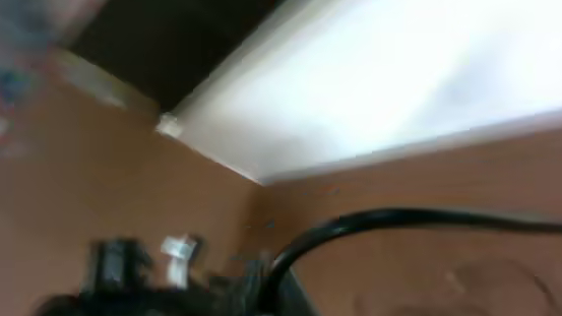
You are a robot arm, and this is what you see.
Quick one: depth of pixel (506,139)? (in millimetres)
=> 559 mm
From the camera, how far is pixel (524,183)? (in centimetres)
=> 50.5 cm
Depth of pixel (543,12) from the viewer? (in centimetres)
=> 38.9 cm
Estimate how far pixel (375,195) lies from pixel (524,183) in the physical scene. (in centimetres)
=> 28.4 cm
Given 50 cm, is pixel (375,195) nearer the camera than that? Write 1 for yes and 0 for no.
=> 0
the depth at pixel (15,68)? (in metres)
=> 1.943 m
